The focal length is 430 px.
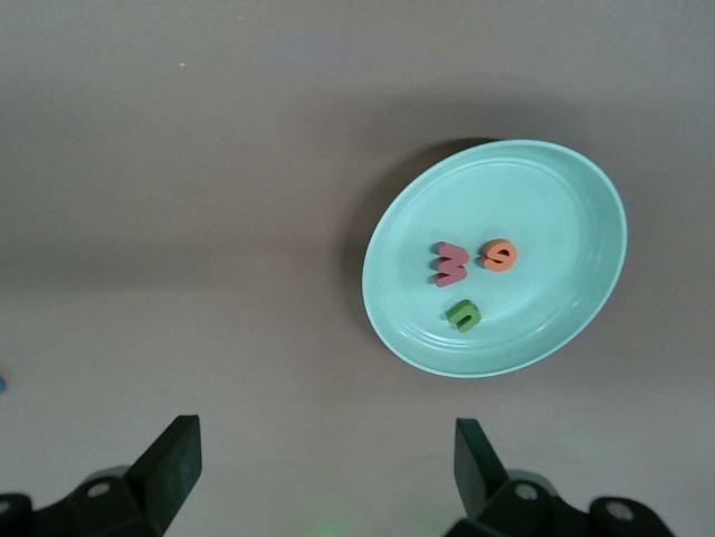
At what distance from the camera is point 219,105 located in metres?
0.271

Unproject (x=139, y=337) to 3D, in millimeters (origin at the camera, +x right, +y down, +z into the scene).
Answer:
(-179, 54, 347)

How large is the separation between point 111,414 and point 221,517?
0.587 feet

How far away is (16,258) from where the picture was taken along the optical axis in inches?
12.05

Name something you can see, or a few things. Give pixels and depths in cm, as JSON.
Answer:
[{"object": "green plate", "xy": [559, 201], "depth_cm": 31.7}]

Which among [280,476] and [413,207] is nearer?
[413,207]

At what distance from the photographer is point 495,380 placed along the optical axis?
40.8 cm

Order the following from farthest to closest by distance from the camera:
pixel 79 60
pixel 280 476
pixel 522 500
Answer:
pixel 280 476
pixel 79 60
pixel 522 500

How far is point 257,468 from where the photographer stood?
0.435 meters

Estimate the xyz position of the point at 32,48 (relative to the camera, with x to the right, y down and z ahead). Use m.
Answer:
(-0.188, -0.127, 0.247)

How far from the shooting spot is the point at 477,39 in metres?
0.267

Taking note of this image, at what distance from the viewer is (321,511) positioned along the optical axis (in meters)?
0.479

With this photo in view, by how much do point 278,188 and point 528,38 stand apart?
188 mm

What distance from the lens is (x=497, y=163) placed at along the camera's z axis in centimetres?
29.6

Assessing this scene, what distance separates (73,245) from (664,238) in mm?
455

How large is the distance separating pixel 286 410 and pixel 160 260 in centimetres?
17.9

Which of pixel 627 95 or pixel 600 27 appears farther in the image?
pixel 627 95

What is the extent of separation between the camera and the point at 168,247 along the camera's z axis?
0.313 meters
